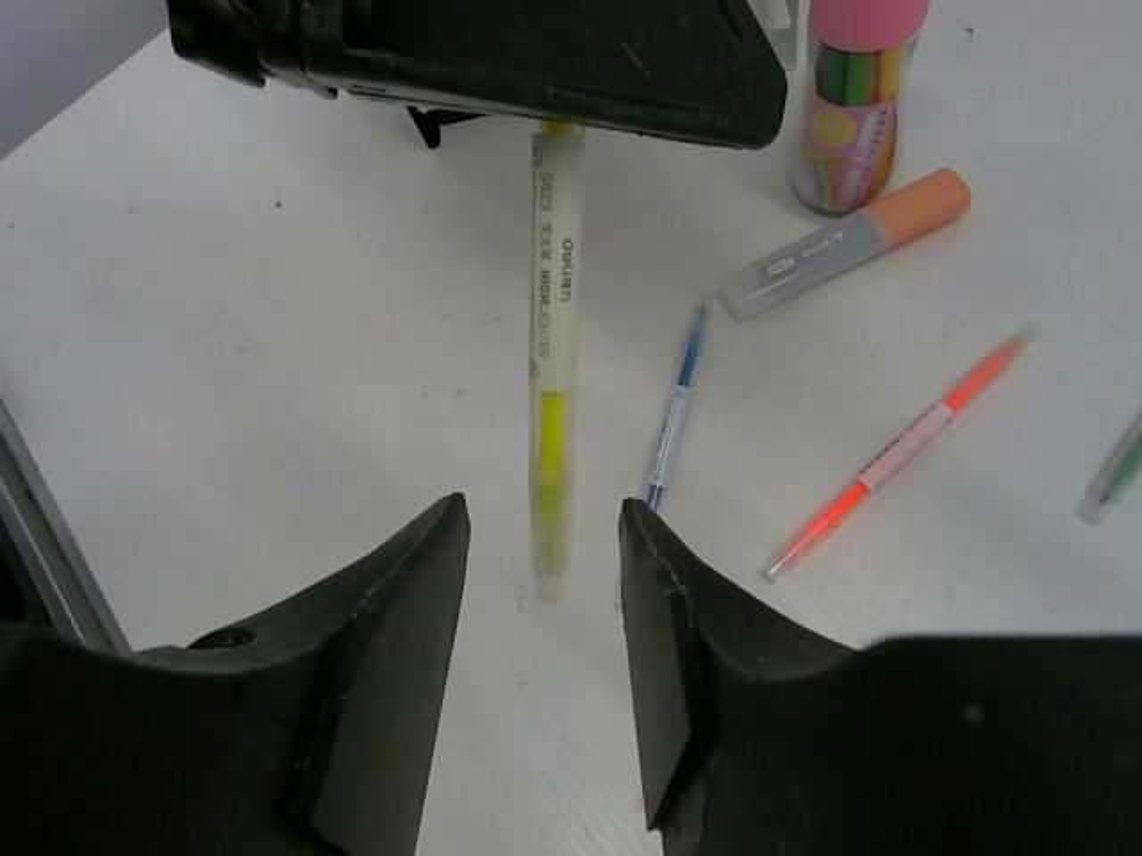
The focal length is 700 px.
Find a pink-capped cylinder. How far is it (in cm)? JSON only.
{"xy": [862, 40], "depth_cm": 25.4}
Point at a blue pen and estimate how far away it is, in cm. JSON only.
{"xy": [668, 446], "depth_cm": 31.1}
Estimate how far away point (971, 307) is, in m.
0.31
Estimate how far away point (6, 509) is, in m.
0.39
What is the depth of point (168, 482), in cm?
37.4
